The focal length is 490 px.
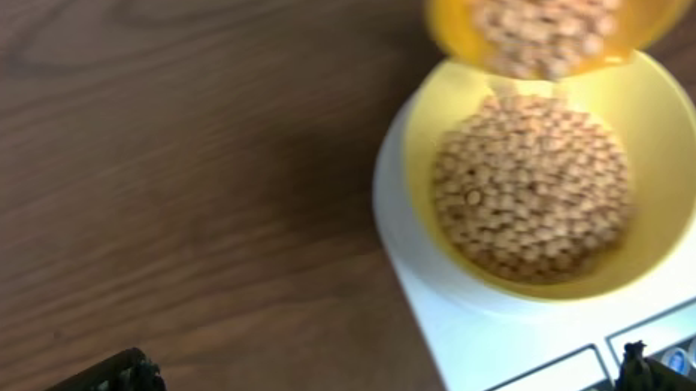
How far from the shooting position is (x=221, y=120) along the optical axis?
1.053 feet

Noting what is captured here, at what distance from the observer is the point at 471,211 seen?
221 millimetres

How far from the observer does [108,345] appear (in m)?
0.29

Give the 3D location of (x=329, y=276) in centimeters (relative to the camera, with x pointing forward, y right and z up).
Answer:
(27.7, -1.0, -4.6)

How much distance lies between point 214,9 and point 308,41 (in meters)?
0.07

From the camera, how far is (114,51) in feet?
1.16

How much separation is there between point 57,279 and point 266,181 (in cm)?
14.1

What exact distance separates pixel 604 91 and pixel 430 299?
0.13m

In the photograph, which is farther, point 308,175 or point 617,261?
point 308,175

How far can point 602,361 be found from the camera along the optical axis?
0.22 metres

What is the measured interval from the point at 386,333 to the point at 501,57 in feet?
0.55

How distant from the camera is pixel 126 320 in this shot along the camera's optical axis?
0.29 metres

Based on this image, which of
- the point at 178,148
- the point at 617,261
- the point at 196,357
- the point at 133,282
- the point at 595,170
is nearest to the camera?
the point at 617,261

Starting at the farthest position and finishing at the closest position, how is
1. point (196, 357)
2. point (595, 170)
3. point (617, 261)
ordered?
point (196, 357)
point (595, 170)
point (617, 261)

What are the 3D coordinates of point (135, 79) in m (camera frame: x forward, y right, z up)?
(0.343, -0.143, 0.078)

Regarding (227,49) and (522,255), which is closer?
(522,255)

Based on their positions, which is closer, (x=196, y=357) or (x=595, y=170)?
(x=595, y=170)

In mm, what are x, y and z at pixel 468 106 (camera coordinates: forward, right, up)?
(235, 59, 43)

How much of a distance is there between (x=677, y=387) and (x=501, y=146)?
6.56 inches

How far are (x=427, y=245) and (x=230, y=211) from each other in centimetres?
15.2

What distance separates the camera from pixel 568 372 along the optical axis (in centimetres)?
21.9

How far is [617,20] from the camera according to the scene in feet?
0.45

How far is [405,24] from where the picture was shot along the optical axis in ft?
1.04
